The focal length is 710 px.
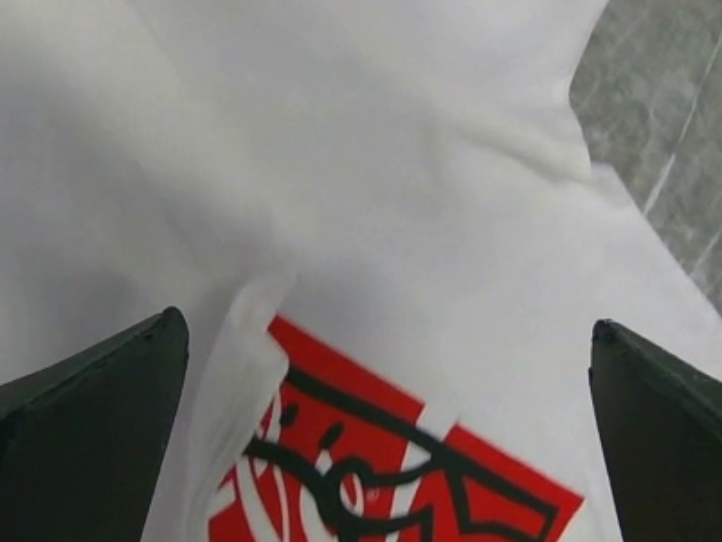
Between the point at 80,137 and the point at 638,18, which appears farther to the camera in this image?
the point at 638,18

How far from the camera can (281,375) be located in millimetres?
232

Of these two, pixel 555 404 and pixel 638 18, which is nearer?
pixel 638 18

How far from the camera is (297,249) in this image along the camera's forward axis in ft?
0.73

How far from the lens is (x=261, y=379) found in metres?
0.23

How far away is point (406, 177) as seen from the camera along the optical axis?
23.8 centimetres

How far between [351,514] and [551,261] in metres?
0.13

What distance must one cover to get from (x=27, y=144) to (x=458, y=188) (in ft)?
0.45

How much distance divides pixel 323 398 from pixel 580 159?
142mm

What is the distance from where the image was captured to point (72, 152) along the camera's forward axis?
182mm

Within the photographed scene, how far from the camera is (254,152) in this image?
8.19 inches

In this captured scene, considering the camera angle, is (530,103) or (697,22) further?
(697,22)

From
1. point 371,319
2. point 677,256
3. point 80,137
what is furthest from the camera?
point 677,256

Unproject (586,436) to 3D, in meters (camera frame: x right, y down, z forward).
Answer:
(0.107, 0.079, 0.329)

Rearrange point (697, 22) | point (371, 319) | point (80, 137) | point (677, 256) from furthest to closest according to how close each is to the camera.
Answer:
1. point (677, 256)
2. point (697, 22)
3. point (371, 319)
4. point (80, 137)

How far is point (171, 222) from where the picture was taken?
0.657 ft

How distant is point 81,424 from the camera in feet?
0.35

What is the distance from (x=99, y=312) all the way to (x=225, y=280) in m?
0.04

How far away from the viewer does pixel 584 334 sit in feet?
1.02

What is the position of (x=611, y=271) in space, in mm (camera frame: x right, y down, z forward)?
(113, 0, 310)

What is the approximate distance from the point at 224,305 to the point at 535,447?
6.58 inches

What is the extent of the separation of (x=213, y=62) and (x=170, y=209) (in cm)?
4.2

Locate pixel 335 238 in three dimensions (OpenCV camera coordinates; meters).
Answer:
(-0.008, -0.011, 0.230)
